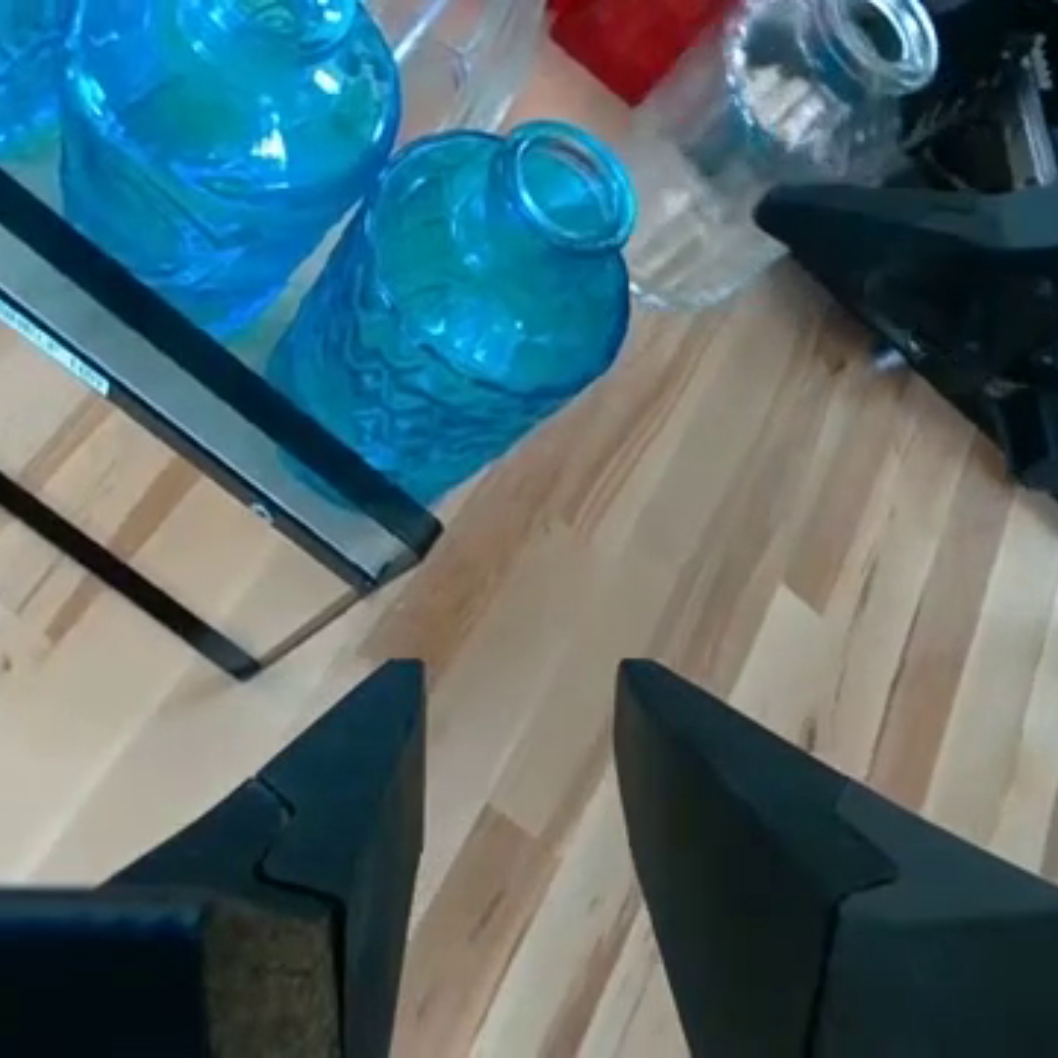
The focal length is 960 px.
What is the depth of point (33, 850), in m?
0.333
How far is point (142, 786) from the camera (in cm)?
35.4
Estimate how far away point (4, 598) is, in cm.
35.2
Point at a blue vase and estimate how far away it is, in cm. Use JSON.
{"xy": [462, 312], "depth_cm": 18.5}
